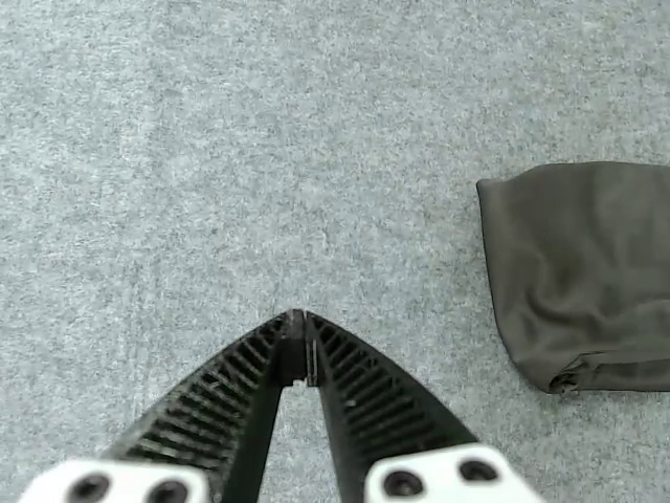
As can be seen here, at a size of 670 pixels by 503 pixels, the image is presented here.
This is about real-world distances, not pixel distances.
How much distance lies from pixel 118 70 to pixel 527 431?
1.279ft

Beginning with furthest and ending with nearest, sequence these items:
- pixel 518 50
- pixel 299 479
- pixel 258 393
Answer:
pixel 518 50
pixel 299 479
pixel 258 393

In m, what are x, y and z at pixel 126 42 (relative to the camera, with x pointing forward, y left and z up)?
(0.371, 0.152, 0.157)

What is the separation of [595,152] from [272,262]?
24.9cm

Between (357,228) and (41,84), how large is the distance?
265 mm

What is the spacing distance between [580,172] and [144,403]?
0.35m

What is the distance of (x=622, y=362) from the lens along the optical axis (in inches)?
12.64

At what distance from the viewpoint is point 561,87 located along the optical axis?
1.182 ft

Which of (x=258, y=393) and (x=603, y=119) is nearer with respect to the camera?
(x=258, y=393)

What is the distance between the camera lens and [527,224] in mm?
340

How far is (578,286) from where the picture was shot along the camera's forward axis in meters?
0.33

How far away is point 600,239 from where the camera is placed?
338 millimetres

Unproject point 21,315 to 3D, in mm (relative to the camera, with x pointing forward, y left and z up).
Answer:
(333, 210, -49)

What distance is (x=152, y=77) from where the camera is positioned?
365 millimetres

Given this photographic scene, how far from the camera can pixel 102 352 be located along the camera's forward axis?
32.8 cm

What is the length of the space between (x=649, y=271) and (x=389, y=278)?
181 mm

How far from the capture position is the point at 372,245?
33.8 centimetres

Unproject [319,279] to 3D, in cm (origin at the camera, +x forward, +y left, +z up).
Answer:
(33.4, 0.2, -2.4)

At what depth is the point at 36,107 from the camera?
36.0 cm

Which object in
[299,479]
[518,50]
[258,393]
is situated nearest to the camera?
[258,393]

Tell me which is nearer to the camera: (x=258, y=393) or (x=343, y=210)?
(x=258, y=393)

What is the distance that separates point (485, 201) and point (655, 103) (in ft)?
0.50
